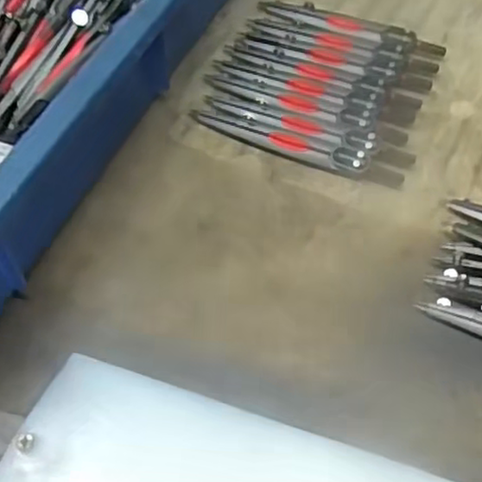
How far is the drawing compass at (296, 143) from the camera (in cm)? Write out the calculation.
Edges: (194, 120), (403, 179)
Actual size ~ 12.7 cm
Size in pixels = sqrt((403 - 194)**2 + (179 - 120)**2) = 217 px
Focal length ~ 670 px
Depth = focal length * actual size / size in pixels = 670 * 12.7 / 217 = 39.2 cm
